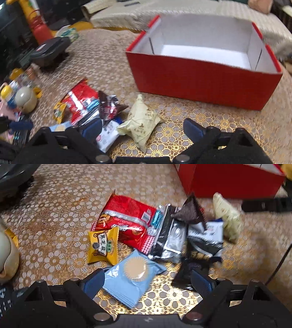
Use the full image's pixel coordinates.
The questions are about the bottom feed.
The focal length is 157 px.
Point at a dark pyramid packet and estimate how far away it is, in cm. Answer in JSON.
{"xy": [189, 212], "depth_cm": 23.7}
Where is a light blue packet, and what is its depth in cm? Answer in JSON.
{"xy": [132, 278], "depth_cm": 19.6}
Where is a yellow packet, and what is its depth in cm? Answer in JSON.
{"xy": [103, 246], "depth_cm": 21.7}
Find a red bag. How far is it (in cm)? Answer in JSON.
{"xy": [127, 221], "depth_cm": 24.3}
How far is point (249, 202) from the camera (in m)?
0.189
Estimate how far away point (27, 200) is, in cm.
31.7
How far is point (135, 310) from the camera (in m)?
0.192
